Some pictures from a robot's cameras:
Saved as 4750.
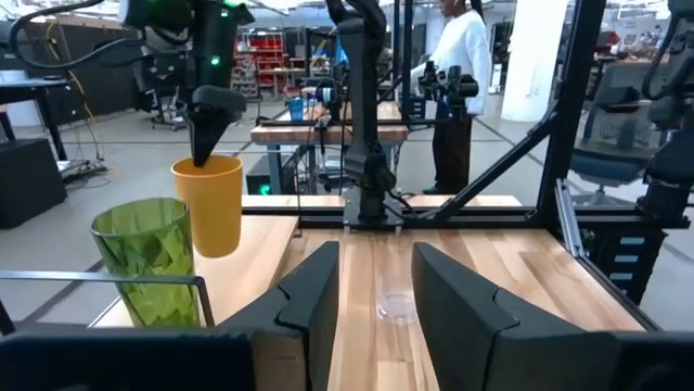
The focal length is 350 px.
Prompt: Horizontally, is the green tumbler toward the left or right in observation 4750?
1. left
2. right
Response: 1. left

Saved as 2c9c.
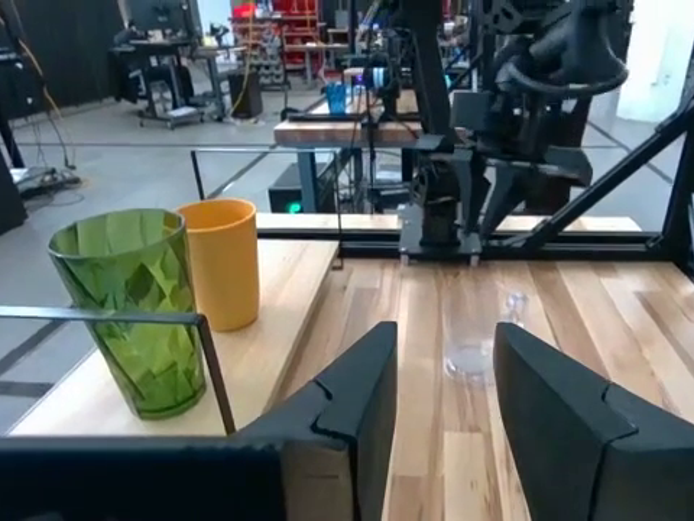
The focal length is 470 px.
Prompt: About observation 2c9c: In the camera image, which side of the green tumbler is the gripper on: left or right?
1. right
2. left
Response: 1. right

